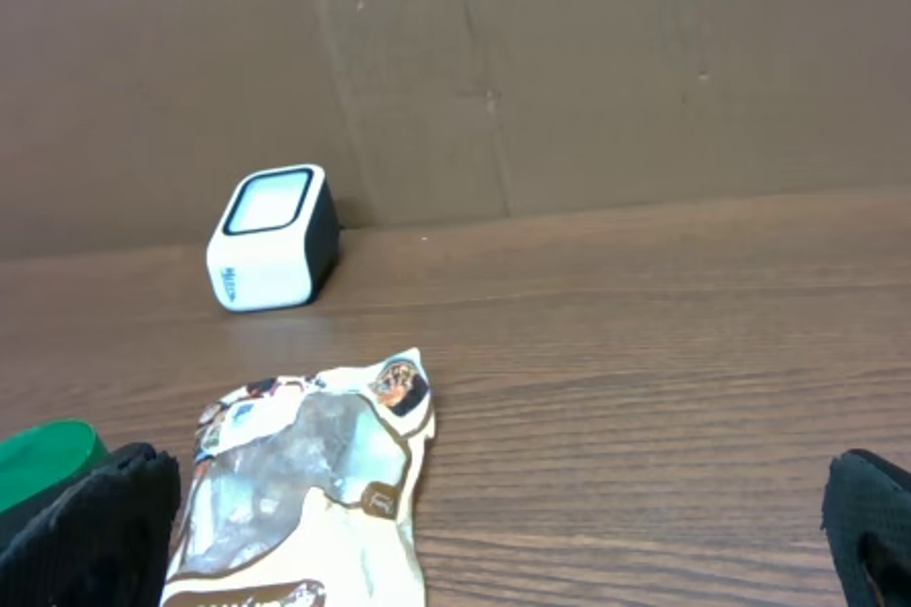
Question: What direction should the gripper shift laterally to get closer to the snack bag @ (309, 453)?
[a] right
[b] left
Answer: [b]

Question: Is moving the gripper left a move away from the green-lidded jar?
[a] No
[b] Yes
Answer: [a]

